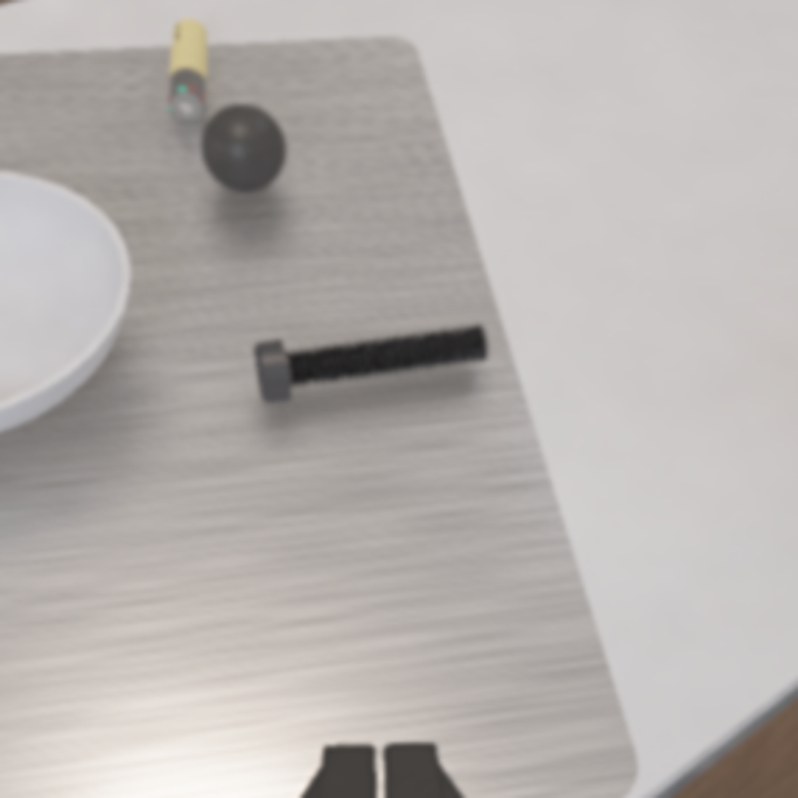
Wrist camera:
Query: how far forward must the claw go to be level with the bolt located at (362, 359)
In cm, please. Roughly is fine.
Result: 31 centimeters from the fingertips.
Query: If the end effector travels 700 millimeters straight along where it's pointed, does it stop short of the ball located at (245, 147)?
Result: No.
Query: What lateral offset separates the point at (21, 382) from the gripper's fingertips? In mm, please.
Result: 140 millimeters to the left, more or less.
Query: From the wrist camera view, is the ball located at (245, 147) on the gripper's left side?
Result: Yes.
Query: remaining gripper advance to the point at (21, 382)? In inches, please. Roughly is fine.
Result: It's 13 inches.
